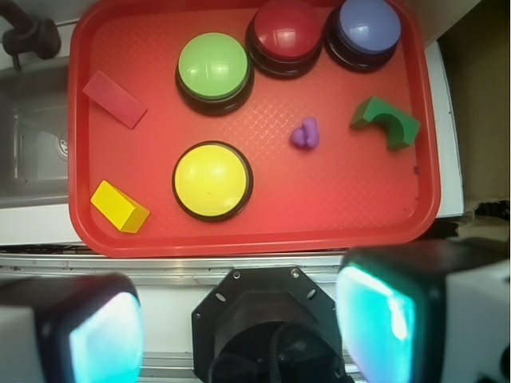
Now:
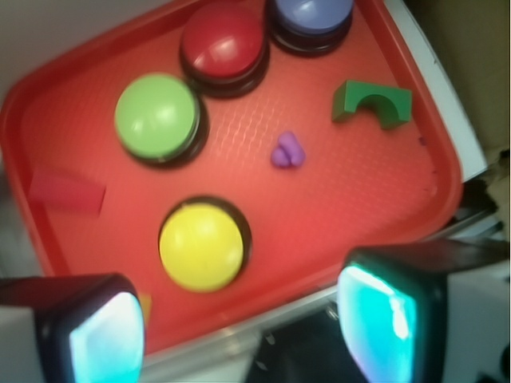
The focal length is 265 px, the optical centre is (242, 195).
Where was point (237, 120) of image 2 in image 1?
[274, 97]
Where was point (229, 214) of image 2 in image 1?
[243, 166]
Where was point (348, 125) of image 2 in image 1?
[361, 134]
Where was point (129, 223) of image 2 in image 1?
[156, 145]
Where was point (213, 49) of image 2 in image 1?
[277, 33]
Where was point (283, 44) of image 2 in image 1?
[333, 51]
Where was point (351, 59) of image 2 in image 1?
[382, 84]
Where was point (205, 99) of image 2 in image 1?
[255, 71]
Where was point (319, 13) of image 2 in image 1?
[370, 37]
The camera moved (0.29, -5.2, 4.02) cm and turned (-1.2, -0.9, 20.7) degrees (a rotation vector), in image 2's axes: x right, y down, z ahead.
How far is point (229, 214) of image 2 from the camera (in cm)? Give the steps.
In image 1: (243, 166)
Lens distortion: small
Without the rotation = (243, 166) rotated by (1.2, 0.9, -20.7) degrees = (236, 161)
Disparity in y = 161 - 214 = -53 px
Pixels from centre = 161 - 195 = -34 px
Depth = (focal length * move down - pixels from centre * move ahead) / disparity = (265 * (-5.2) - (-34) * 4.02) / (-53) = (-1378 - (-136.68)) / (-53) = -1241.32 / (-53) = 23.4 cm
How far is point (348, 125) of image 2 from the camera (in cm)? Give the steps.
In image 1: (361, 134)
Lens distortion: small
Without the rotation = (361, 134) rotated by (1.2, 0.9, -20.7) degrees = (336, 88)
Disparity in y = 88 - 125 = -37 px
Pixels from centre = 88 - 195 = -107 px
Depth = (focal length * move down - pixels from centre * move ahead) / disparity = (265 * (-5.2) - (-107) * 4.02) / (-37) = (-1378 - (-430.14)) / (-37) = -947.86 / (-37) = 25.6 cm
